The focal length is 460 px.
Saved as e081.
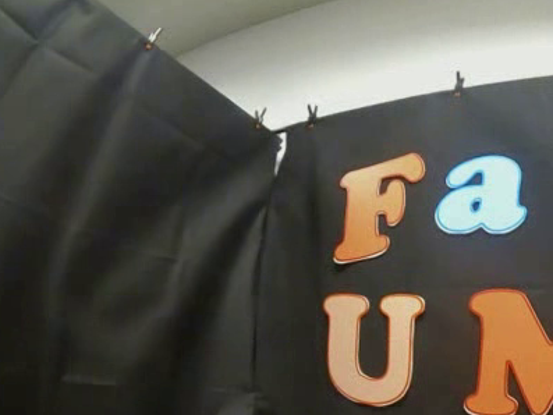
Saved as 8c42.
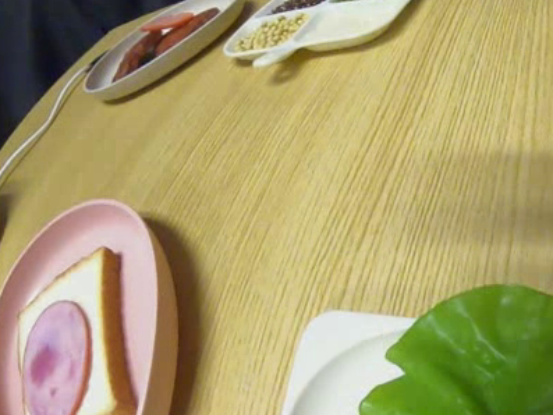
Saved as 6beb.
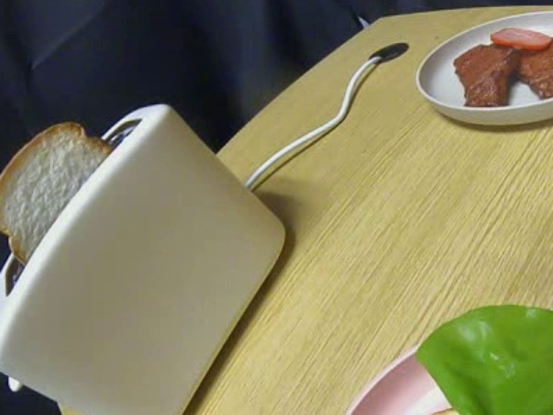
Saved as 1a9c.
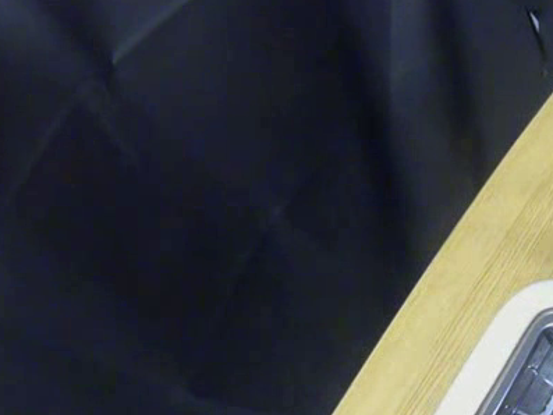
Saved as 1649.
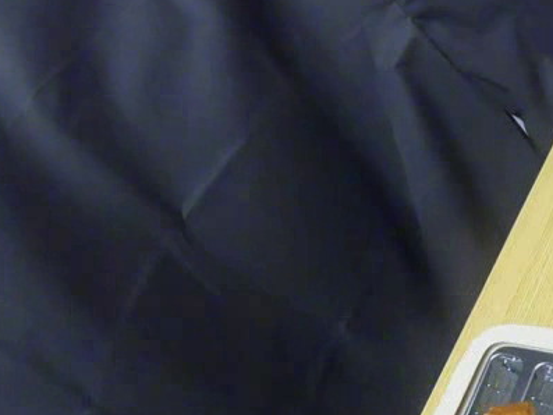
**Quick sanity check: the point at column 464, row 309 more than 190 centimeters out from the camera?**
no

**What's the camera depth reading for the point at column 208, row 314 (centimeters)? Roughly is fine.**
About 79 centimeters from the camera.

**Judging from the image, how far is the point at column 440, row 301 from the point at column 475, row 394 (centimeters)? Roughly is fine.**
roughly 70 centimeters

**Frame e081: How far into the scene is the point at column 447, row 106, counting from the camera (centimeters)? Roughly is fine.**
That's 127 centimeters.

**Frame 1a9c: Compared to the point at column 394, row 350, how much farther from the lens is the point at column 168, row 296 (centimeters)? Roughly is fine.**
Roughly 28 centimeters farther from the camera.

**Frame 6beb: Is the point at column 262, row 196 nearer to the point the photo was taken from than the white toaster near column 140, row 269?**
no

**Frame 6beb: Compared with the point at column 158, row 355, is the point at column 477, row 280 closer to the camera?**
yes

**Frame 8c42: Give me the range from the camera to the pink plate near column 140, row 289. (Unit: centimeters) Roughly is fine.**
The pink plate near column 140, row 289 sits about 25 centimeters away.

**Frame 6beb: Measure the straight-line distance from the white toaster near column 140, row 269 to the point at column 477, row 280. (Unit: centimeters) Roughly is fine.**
22 centimeters or so.

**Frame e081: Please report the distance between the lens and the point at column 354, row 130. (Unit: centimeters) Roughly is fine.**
It's about 152 centimeters away.

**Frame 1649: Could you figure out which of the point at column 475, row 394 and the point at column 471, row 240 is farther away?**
The point at column 471, row 240 is further away.

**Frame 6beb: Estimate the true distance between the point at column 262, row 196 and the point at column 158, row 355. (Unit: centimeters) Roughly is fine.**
That's roughly 23 centimeters.

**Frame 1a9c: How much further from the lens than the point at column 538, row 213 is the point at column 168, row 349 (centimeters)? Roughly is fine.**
By about 31 centimeters.

